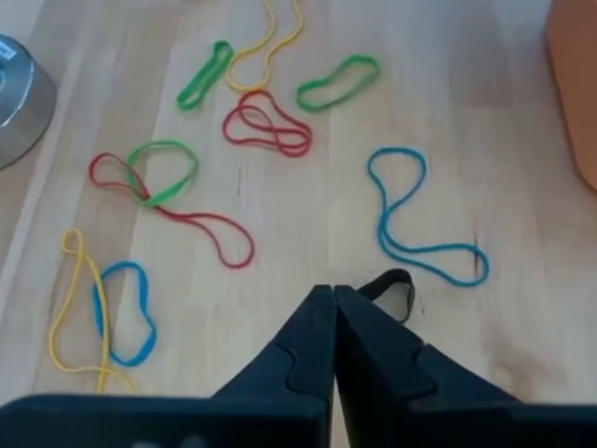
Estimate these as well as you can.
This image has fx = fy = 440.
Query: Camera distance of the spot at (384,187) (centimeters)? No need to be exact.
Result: 32 cm
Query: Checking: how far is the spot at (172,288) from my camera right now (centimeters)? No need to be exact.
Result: 30 cm
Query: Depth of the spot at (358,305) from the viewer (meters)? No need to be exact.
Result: 0.09 m
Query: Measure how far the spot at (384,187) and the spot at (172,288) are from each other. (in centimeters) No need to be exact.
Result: 16 cm
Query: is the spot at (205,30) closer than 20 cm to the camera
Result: no
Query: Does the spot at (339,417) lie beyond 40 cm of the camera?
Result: no
